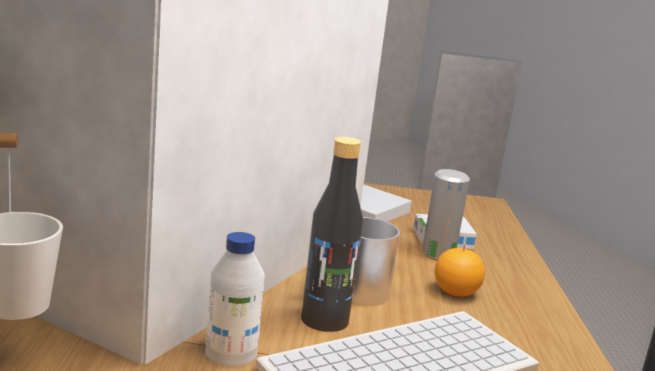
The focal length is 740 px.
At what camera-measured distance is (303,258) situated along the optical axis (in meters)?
1.046

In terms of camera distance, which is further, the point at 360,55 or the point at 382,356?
the point at 360,55

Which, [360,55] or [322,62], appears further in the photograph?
[360,55]

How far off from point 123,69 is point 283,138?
262mm

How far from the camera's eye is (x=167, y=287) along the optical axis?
77.9cm

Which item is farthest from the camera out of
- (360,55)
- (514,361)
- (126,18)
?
(360,55)

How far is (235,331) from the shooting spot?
783 mm

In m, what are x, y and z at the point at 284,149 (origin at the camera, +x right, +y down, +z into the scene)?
(-0.054, -0.045, 0.924)

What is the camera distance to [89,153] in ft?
2.448

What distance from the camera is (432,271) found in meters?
1.095

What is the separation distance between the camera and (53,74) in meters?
0.747

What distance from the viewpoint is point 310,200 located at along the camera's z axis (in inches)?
40.25

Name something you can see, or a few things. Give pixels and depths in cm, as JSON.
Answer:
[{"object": "can", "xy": [445, 212], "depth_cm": 110.9}, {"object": "bottle", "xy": [235, 303], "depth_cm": 77.2}, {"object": "keyboard", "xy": [410, 350], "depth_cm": 83.8}]

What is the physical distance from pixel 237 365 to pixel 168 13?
1.227 ft

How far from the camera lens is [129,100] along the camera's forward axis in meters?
0.704

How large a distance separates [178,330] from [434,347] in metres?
0.291

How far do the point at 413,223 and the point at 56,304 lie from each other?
64.6 cm

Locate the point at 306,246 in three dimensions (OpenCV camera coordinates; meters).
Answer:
(-0.030, 0.086, 1.045)
